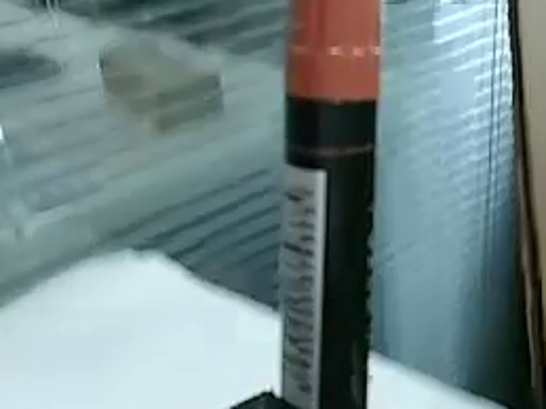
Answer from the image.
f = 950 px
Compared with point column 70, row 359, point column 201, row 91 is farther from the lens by 202 mm.
